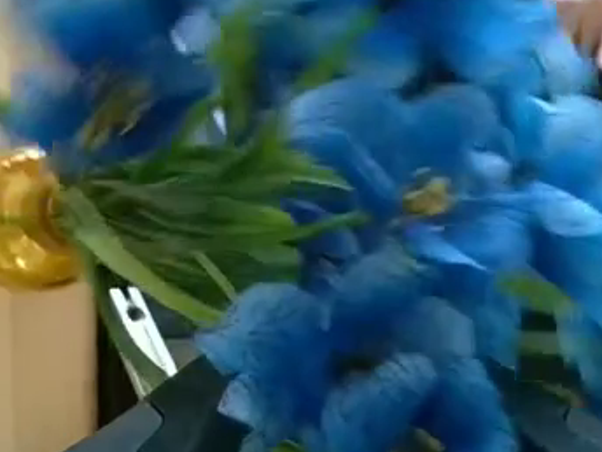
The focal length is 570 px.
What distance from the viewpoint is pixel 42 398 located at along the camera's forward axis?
310mm

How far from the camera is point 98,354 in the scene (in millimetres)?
335

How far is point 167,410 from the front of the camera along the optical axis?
68 millimetres

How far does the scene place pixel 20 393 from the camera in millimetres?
301

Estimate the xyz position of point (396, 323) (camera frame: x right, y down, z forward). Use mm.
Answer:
(14, 14, 83)

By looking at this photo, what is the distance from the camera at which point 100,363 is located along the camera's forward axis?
0.337 m

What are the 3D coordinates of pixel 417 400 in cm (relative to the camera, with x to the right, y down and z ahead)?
(1.6, 2.4, 7.9)

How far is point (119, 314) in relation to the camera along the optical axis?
0.330 m

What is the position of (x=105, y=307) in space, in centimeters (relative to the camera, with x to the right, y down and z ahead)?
(-11.9, 4.9, 33.6)

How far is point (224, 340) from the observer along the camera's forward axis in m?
0.085

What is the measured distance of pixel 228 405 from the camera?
0.249ft

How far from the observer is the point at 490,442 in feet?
0.227
